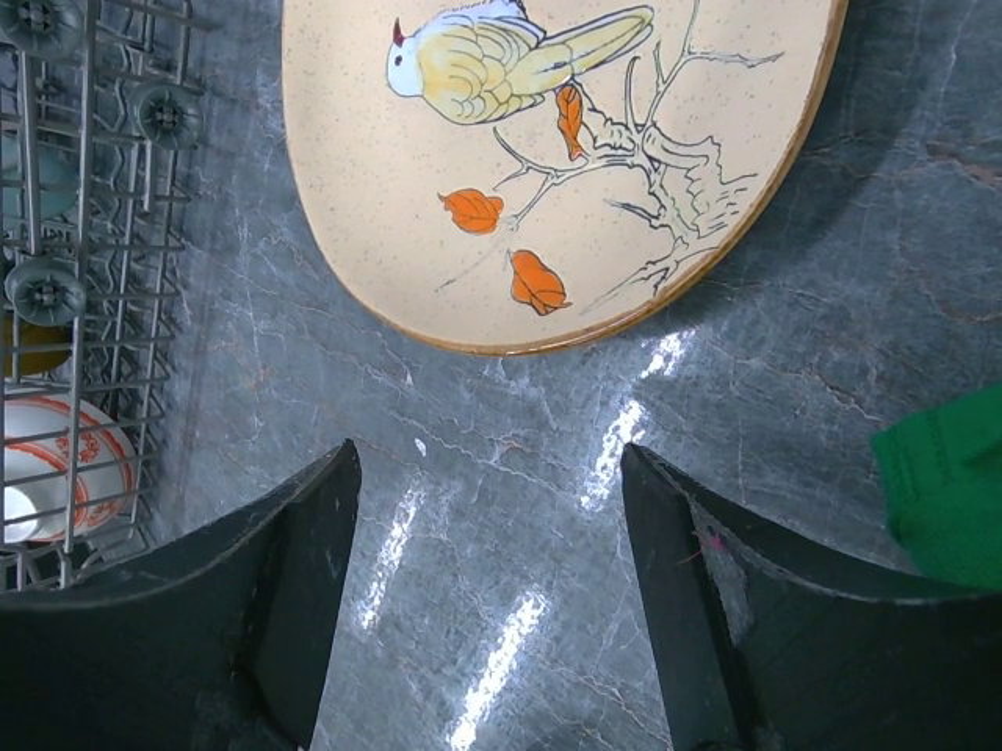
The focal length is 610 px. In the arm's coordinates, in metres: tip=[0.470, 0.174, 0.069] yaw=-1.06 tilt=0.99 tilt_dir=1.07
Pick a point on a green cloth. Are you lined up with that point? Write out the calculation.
Green cloth: at (941, 454)
Where the gripper would land, going straight down: (601, 432)
Offset right in the image: about 0.088 m
Offset up in the image: about 0.010 m, ignoring height (the point only appears below the landing spot because of the viewpoint)
Image right, in the arm's axes = (cos(yaw), sin(yaw)) = (cos(-1.06), sin(-1.06)) = (0.489, -0.872)
Image up, in the arm's axes = (-sin(yaw), cos(yaw)) = (0.872, 0.489)
Move = offset right * image right + offset up * image up = 0.088 * (0.489, -0.872) + 0.010 * (0.872, 0.489) = (0.052, -0.072) m
Goal = tip + move = (0.470, 0.174) + (0.052, -0.072) = (0.522, 0.102) m
Distance to move = sqrt(0.052^2 + (-0.072)^2) = 0.089 m
Lined up (within 0.02 m)? 0.089 >= 0.02, so no
